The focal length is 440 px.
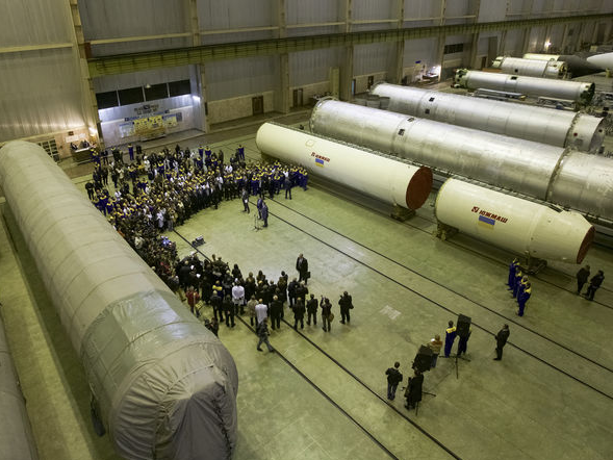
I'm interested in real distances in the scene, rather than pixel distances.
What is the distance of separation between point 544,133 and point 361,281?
586 inches

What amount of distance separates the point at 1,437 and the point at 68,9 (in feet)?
78.8

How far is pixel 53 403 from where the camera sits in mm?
11607

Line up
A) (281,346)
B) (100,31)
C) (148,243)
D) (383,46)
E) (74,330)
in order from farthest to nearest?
(383,46) > (100,31) > (148,243) > (281,346) > (74,330)

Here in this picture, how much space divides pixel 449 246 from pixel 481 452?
945 centimetres

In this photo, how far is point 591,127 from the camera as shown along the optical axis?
71.9 ft

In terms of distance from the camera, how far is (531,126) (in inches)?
940

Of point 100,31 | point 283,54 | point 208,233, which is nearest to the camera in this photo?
point 208,233

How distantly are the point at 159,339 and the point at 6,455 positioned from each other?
9.75ft

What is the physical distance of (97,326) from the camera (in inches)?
374

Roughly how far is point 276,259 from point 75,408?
8.20m

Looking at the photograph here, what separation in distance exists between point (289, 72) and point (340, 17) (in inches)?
269

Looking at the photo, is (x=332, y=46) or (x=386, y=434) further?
(x=332, y=46)

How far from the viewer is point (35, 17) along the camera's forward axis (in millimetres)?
24059

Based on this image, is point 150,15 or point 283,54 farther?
point 283,54

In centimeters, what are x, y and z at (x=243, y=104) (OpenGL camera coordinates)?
(-509, 1012, -3578)

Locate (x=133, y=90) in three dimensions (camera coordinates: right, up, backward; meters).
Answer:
(-11.62, 9.44, -30.16)

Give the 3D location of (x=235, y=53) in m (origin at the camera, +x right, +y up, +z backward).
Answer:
(-4.99, 12.52, -31.46)

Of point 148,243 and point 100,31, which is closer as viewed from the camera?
point 148,243

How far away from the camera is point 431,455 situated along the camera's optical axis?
996cm

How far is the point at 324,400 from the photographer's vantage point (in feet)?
37.4

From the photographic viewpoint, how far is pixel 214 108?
34.2 metres

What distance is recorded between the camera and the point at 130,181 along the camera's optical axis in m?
24.9
